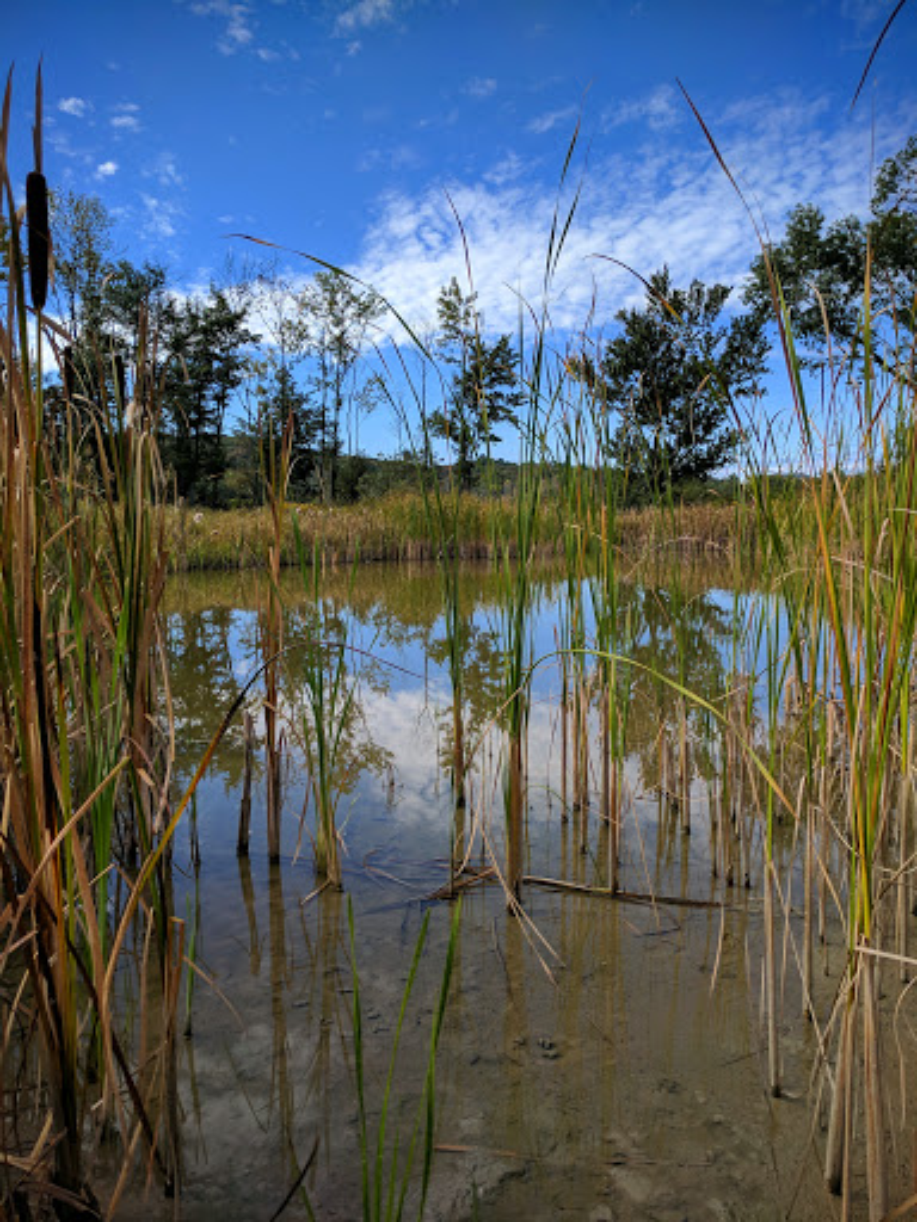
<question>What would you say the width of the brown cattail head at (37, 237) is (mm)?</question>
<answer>approximately 23 millimetres</answer>
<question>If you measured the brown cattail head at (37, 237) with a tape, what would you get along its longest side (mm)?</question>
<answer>approximately 169 millimetres</answer>
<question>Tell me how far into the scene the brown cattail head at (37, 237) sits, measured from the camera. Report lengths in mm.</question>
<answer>approximately 1158 millimetres</answer>
